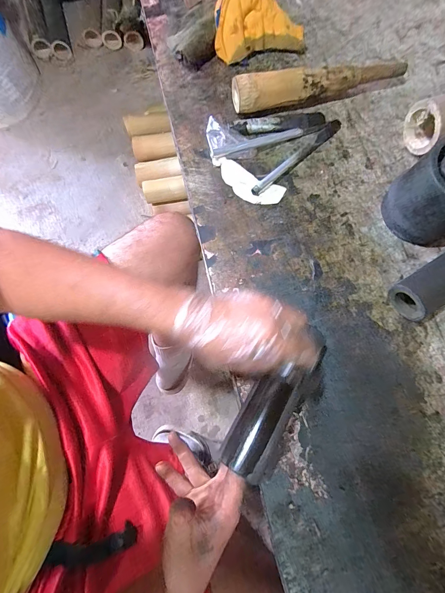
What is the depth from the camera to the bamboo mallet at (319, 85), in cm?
45.1
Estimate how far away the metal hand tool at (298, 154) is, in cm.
43.6
